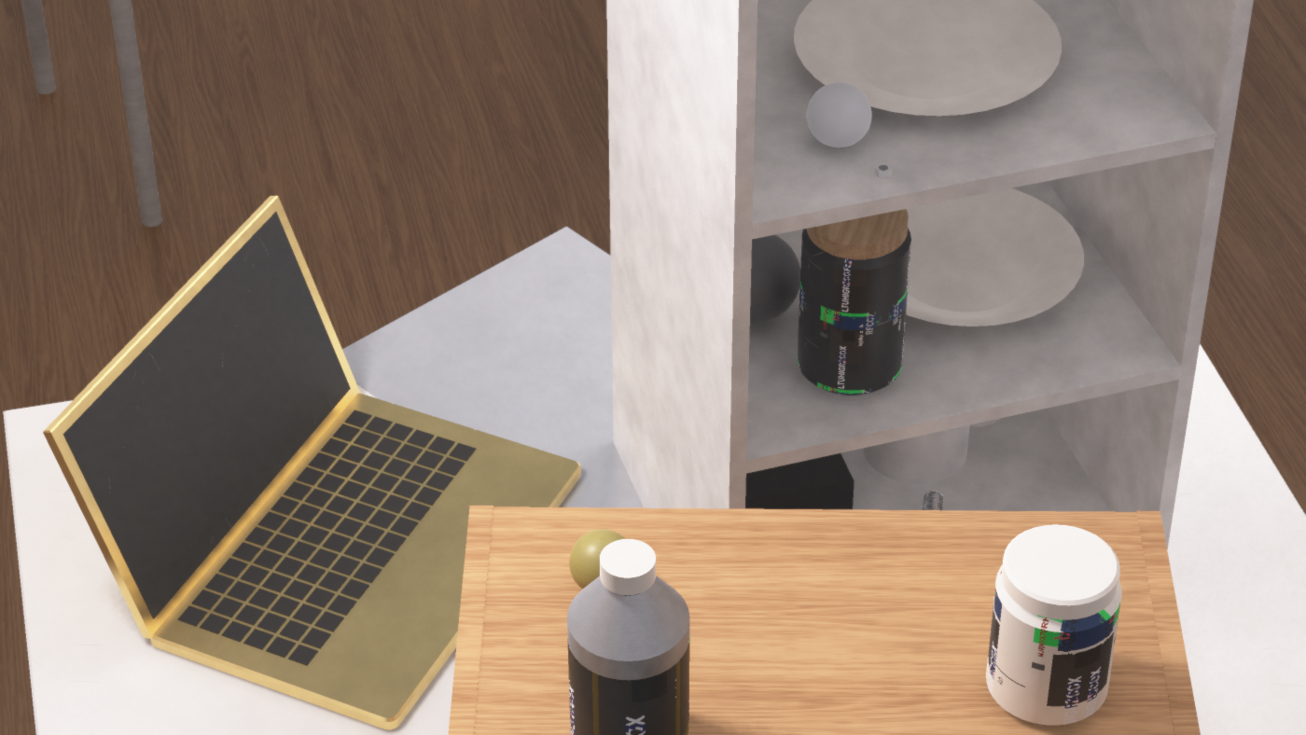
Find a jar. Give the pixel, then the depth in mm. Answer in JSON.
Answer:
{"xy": [854, 302], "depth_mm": 1925}

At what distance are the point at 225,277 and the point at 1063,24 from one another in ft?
2.162

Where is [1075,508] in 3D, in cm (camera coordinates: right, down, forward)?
(32.7, 10.9, 219.3)

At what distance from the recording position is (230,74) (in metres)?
4.198

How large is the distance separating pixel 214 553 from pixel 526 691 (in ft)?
1.883

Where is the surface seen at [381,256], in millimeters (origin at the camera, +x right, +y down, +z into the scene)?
(-370, -150, 3857)

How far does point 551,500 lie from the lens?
2.202 metres

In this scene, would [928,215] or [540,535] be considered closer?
[540,535]

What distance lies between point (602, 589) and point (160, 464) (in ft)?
2.182

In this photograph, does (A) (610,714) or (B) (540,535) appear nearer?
(A) (610,714)

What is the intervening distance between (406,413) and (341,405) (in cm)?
5.2

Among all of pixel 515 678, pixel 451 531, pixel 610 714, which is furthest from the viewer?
pixel 451 531

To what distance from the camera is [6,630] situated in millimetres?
3309

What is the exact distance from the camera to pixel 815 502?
215.1cm

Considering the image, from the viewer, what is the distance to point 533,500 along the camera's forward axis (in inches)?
86.68

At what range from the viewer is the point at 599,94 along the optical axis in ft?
13.630

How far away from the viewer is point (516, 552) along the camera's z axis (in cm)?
172.9

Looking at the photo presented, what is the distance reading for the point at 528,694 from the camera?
1638 millimetres
